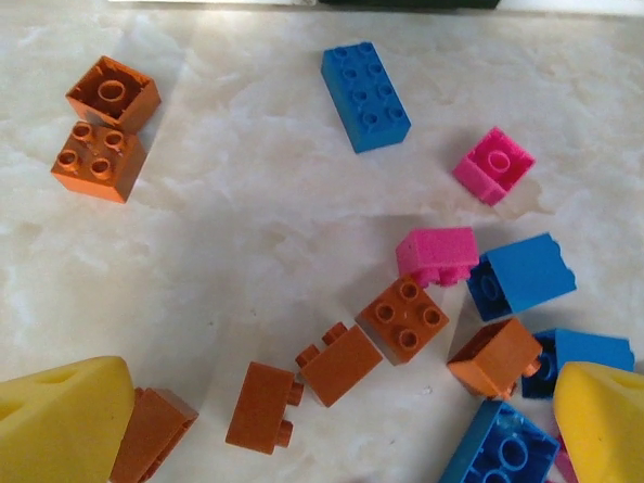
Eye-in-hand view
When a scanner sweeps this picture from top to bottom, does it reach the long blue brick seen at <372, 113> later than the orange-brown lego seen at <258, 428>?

no

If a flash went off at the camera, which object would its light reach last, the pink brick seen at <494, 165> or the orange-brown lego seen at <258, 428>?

the pink brick

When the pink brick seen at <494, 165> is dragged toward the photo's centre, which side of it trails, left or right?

right

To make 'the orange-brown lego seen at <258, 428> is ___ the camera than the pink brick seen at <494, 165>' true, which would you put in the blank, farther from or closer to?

closer to

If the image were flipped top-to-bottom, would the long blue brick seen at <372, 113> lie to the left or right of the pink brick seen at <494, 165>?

left

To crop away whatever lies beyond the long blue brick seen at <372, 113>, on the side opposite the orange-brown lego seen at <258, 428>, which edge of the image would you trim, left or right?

right

